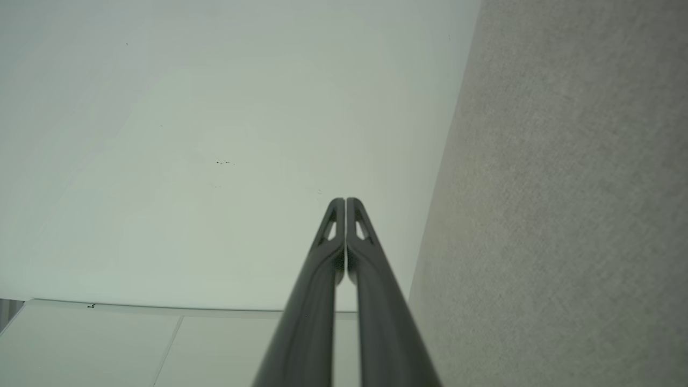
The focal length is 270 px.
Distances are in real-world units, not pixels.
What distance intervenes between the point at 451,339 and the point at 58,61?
3.196 feet

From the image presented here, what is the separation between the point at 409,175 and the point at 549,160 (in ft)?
1.692

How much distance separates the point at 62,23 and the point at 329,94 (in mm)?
595

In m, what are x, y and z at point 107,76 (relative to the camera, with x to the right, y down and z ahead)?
(-0.547, -0.264, 0.587)

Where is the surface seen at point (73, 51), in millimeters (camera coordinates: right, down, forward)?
(-606, -310, 555)

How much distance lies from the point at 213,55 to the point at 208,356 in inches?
34.90

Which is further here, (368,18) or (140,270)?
(140,270)

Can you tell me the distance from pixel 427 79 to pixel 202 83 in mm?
496

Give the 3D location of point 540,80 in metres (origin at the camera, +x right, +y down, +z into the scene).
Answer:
(0.147, -0.081, 0.191)

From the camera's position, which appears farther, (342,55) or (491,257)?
(342,55)

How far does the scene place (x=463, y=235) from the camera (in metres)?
0.321

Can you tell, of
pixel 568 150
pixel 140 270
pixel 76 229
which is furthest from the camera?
pixel 140 270

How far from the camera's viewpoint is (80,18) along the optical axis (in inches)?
20.30

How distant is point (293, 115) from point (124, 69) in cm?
39.4

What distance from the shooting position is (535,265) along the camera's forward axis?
0.640 ft

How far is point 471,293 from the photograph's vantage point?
29.8 cm

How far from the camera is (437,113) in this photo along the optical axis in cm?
59.3

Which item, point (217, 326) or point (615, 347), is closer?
point (615, 347)

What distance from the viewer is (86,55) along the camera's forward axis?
56.1 cm

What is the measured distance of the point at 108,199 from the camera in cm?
80.6

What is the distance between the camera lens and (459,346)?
0.326 meters

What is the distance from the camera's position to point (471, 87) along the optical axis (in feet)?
1.018

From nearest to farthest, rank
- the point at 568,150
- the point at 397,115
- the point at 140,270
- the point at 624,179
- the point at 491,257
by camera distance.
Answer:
the point at 624,179 < the point at 568,150 < the point at 491,257 < the point at 397,115 < the point at 140,270
